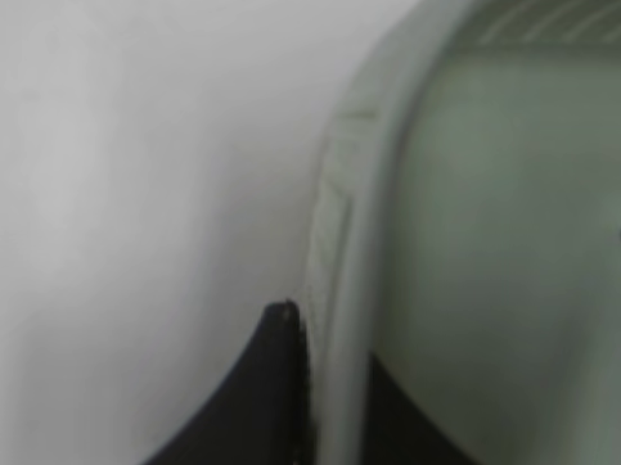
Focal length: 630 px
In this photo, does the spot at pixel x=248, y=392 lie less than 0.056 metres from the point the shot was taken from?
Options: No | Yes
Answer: No
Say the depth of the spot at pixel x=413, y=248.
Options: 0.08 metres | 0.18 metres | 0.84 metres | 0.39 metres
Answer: 0.18 metres
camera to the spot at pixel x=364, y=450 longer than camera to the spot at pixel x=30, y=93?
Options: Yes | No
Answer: No
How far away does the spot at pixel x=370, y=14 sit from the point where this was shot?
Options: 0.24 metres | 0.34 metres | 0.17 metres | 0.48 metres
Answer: 0.17 metres
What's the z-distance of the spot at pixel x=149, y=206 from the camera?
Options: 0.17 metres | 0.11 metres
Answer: 0.17 metres
